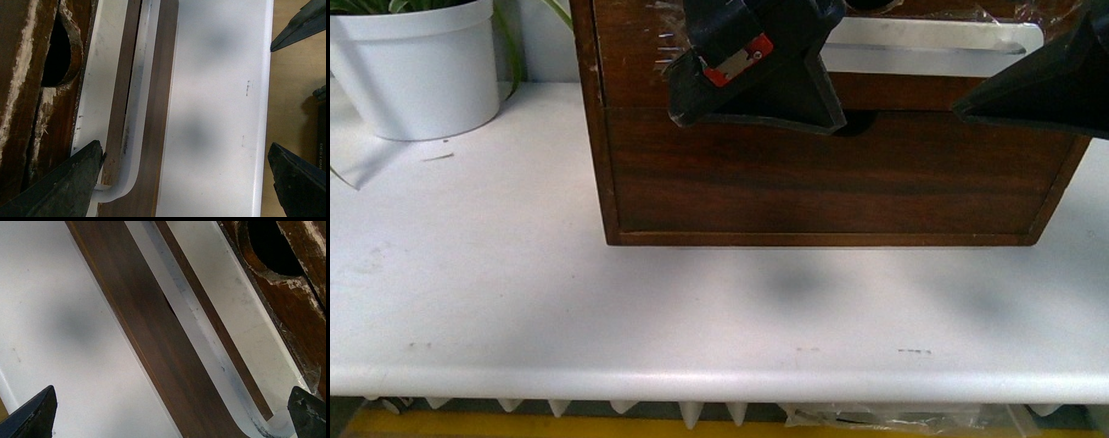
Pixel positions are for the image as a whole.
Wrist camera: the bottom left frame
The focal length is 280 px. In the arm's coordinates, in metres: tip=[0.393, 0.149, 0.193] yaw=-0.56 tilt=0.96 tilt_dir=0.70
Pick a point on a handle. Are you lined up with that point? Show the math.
Handle: pixel (201, 320)
Spot straight below the gripper: (68, 420)
Error right in the image ≈ 0.025 m
Error up in the image ≈ 0.038 m
Image right, in the arm's axes = (cos(yaw), sin(yaw)) = (cos(-0.56), sin(-0.56)) = (0.847, -0.531)
Image up, in the arm's axes = (-sin(yaw), cos(yaw)) = (0.531, 0.847)
Move = error right × image right + error up × image up = 0.025 × (0.847, -0.531) + 0.038 × (0.531, 0.847) = (0.041, 0.019) m
New position = tip + move = (0.393, 0.149) + (0.041, 0.019) = (0.434, 0.168) m
Length of the move = √(0.041² + 0.019²) = 0.045 m
Lined up (within 0.02 m)? 0.045 ≥ 0.02, so no
